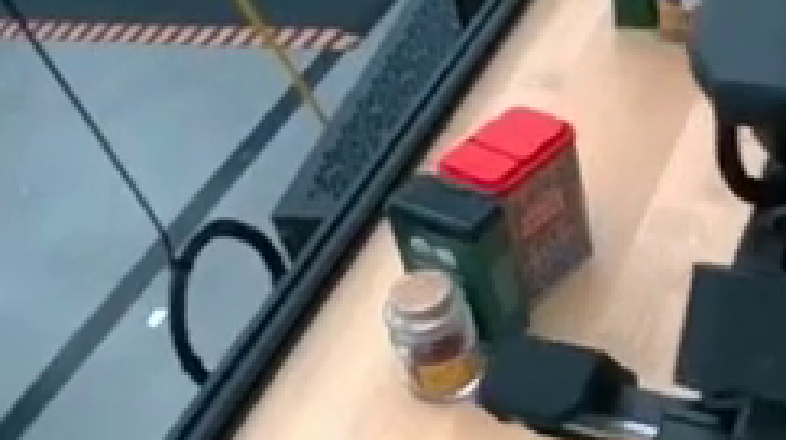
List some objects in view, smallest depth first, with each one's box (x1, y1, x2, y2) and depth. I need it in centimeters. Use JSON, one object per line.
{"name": "green box", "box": [388, 175, 530, 343], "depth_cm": 49.7}
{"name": "red and black box", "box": [437, 107, 592, 307], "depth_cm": 51.7}

